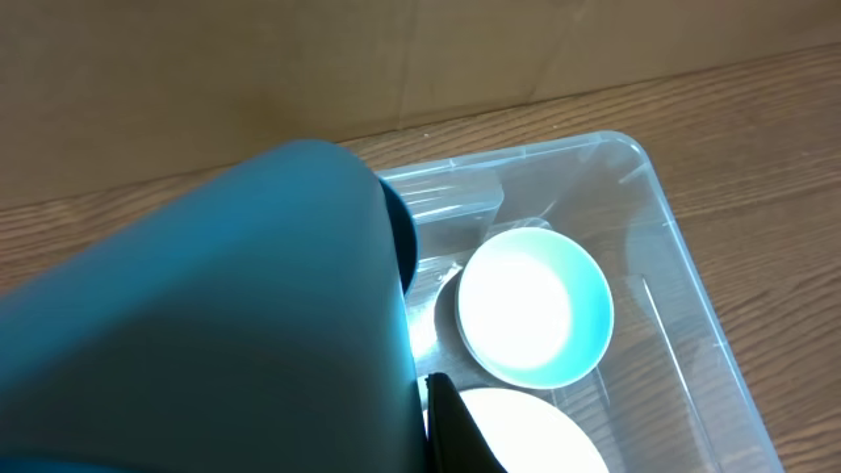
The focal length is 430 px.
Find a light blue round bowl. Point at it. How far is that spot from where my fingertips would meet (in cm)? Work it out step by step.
Where the fingertips would meet: at (417, 388), depth ≈ 9.5 cm
Light blue round bowl: at (535, 301), depth ≈ 36.1 cm
Forward = object depth - fingertip depth = 36.1 - 9.5 = 26.6 cm
Right of the fingertips ≈ 9.7 cm
Down from the fingertips ≈ 2.0 cm
Distance = sqrt(forward^2 + right^2 + down^2) = sqrt(26.6^2 + 9.7^2 + 2.0^2) = 28.4 cm
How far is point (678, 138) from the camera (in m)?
0.470
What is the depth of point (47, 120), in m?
0.275
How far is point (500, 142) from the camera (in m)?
0.442
